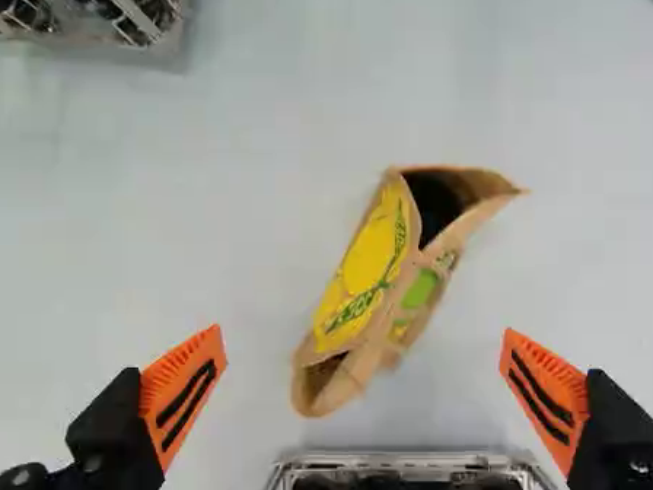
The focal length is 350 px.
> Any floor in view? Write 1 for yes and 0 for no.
1
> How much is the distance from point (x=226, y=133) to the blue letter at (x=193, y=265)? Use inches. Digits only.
Not visible
